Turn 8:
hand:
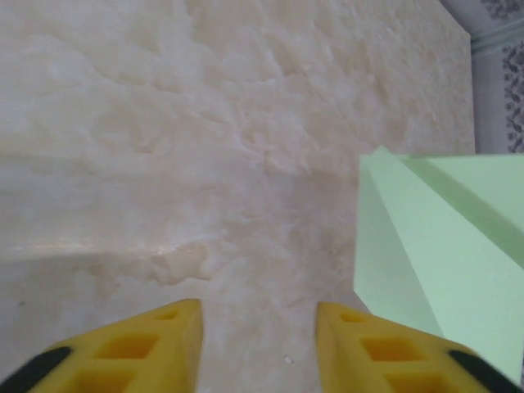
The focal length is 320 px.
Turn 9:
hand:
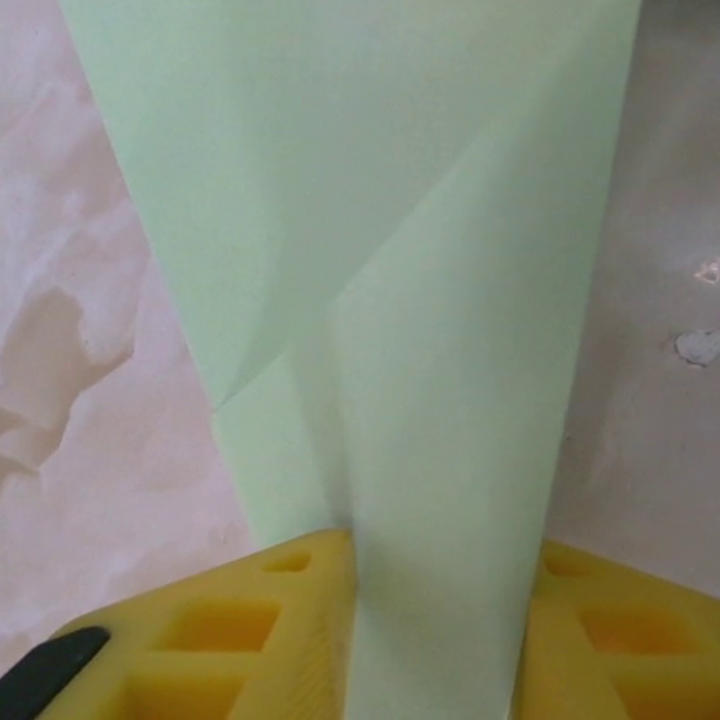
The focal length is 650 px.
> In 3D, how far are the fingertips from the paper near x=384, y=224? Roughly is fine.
I estimate 54 millimetres.
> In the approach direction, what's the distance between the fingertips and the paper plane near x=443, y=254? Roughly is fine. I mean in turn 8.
Close to 73 millimetres.
